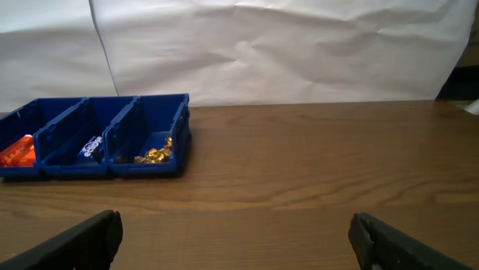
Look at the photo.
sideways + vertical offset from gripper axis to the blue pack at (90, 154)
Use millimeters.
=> 235 millimeters to the left, 131 millimeters down.
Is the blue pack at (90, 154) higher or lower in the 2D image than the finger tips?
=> Higher.
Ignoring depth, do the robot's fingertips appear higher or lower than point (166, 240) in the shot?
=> Higher.
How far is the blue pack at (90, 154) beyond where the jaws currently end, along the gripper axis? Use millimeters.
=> 245 millimeters.
